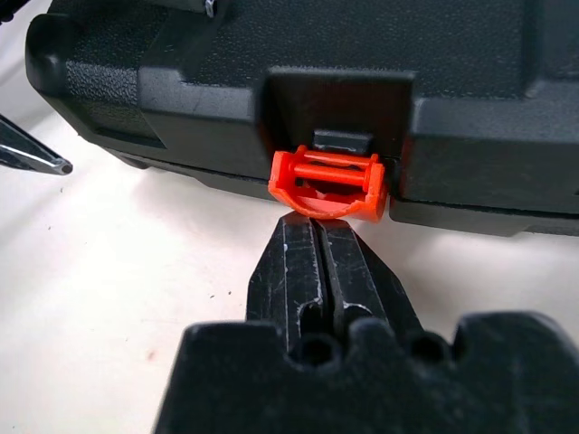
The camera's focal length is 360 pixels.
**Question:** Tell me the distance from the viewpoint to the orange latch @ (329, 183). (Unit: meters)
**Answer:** 0.097 meters

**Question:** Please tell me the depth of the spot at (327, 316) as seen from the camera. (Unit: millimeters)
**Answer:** 66 millimeters

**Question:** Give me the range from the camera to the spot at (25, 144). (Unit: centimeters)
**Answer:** 9.2 centimeters

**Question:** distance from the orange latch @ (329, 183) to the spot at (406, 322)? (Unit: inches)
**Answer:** 1.7 inches

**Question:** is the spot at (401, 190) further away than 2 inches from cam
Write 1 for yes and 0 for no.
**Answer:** 1

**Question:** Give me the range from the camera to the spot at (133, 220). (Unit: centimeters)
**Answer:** 15.3 centimeters

